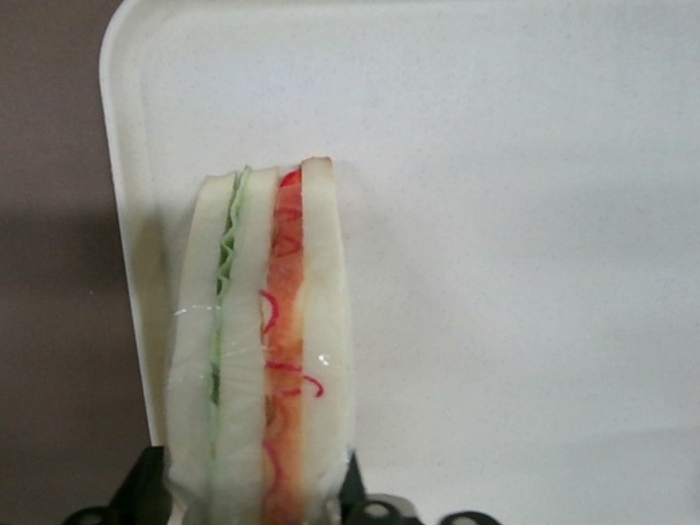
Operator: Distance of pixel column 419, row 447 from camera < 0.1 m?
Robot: no
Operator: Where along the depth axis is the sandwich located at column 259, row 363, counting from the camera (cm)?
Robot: around 13.3 cm
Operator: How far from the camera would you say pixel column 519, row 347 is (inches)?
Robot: around 8.6 in
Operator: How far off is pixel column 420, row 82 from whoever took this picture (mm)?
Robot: around 197 mm
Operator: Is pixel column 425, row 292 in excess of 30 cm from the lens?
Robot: no
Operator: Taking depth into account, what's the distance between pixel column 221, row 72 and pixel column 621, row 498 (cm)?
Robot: around 24.9 cm
